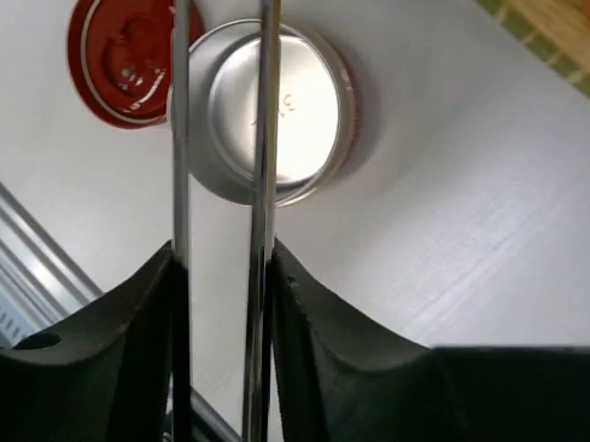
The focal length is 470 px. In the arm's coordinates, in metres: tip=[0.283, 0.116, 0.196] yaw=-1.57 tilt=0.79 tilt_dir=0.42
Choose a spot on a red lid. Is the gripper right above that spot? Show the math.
Red lid: at (122, 21)
Where the gripper would land: (312, 183)
Gap right in the picture ≈ -0.159 m
Gap up in the picture ≈ 0.105 m
Picture right, in the arm's axes = (cos(yaw), sin(yaw)) = (cos(-1.57), sin(-1.57)) = (0.001, -1.000)
Picture up, in the arm's axes = (-sin(yaw), cos(yaw)) = (1.000, 0.001)
Move = gap right × picture right + gap up × picture up = -0.159 × (0.001, -1.000) + 0.105 × (1.000, 0.001) = (0.105, 0.159) m
Target = tip + move = (0.283, 0.116) + (0.105, 0.159) = (0.388, 0.275) m
Distance to move = √(0.105² + 0.159²) = 0.191 m
Lined up (within 0.02 m)? 0.191 ≥ 0.02, so no
